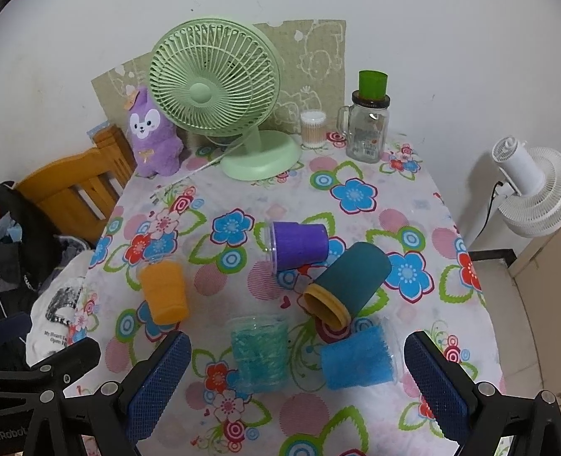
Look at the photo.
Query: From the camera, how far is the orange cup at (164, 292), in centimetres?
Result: 31.1
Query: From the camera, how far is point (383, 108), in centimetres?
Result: 40.8
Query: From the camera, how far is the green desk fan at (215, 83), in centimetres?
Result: 31.3
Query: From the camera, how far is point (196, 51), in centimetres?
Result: 27.5
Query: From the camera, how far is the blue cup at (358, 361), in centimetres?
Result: 22.1
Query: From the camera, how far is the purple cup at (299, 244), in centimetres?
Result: 32.6
